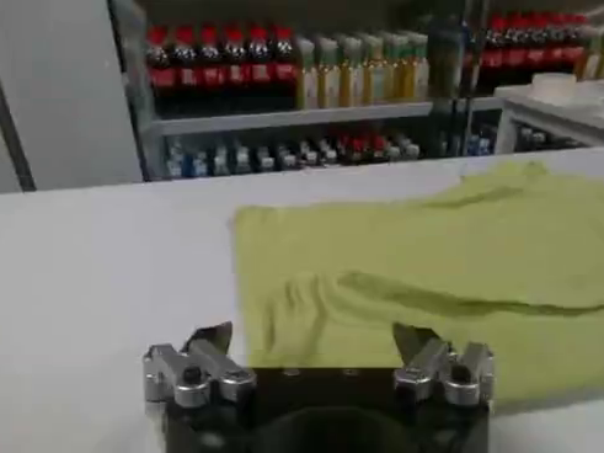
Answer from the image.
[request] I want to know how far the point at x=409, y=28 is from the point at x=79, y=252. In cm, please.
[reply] 137.8
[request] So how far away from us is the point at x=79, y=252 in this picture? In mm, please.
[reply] 398
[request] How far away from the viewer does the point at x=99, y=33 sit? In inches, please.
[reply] 61.2
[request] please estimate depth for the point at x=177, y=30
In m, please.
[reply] 1.238
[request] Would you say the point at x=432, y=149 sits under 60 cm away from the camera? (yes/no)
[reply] no
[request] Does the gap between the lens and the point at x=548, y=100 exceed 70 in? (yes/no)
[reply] no
